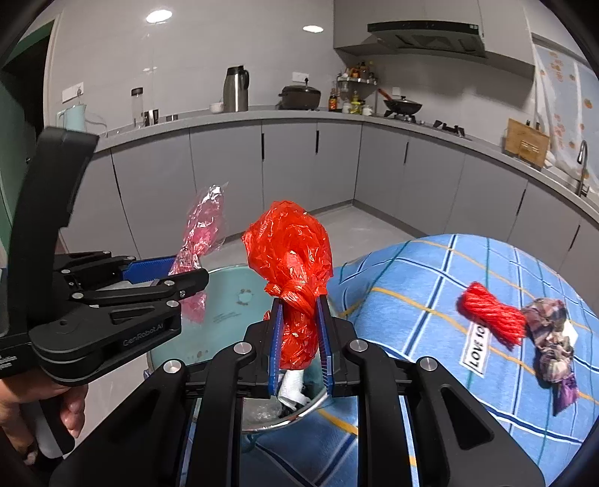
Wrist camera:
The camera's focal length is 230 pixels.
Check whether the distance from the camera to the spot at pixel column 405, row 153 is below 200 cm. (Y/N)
Y.

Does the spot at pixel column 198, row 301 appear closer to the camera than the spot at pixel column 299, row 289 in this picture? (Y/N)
N.

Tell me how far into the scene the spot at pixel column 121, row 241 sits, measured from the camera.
92.8 cm.

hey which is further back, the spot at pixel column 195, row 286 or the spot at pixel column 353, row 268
The spot at pixel column 353, row 268.

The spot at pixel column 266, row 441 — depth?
15.8 cm.

